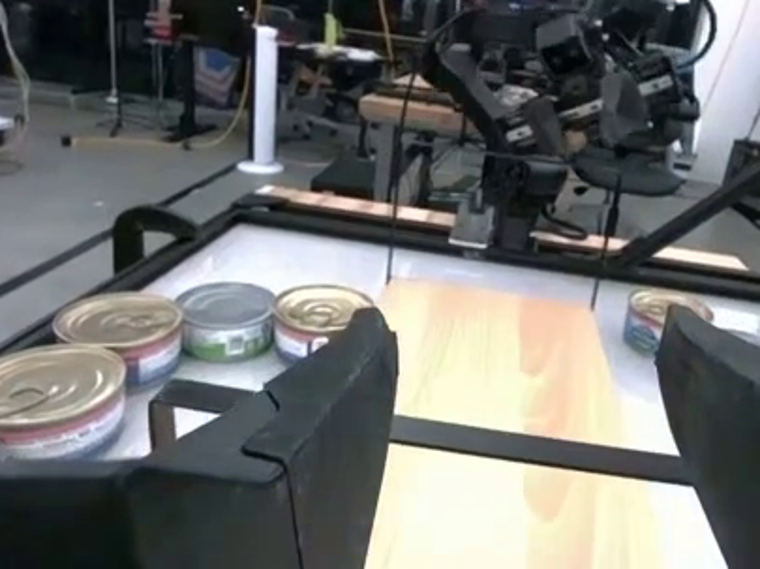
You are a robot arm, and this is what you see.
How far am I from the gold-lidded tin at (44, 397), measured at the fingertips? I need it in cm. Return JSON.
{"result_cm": 40.0}

